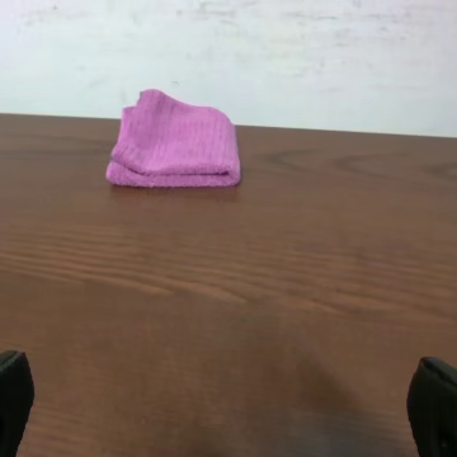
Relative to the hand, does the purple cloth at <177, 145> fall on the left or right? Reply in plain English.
With respect to the fingers, the purple cloth at <177, 145> is located on the left.

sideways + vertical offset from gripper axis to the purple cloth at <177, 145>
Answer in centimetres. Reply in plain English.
To line the gripper up with the purple cloth at <177, 145> in its own frame, it should move 4.8 centimetres to the left and 5.4 centimetres down.

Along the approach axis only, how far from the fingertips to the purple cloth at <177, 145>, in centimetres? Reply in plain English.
Ignoring sideways offset, the purple cloth at <177, 145> is ahead of the fingertips along the gripper's axis by 40.9 centimetres.

